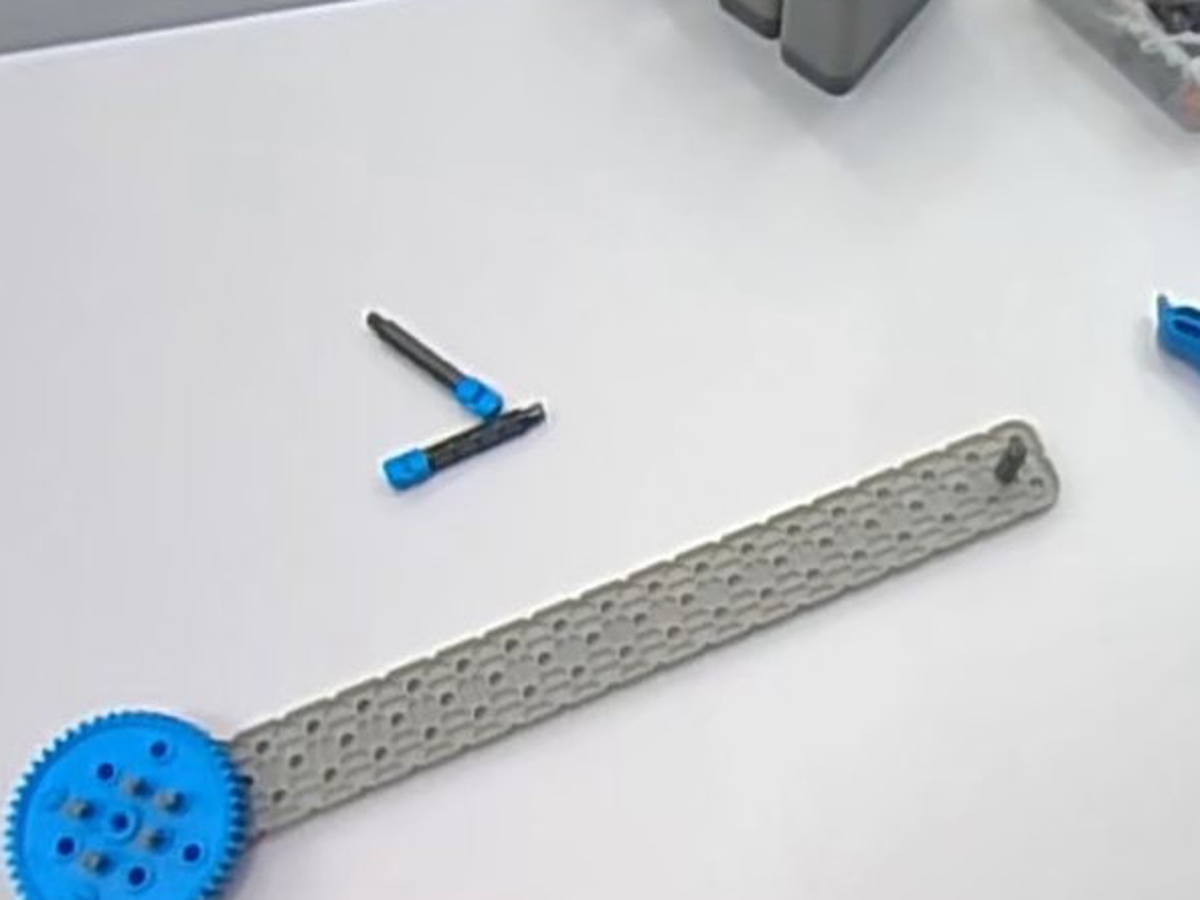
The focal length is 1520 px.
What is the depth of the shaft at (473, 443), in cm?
39.8
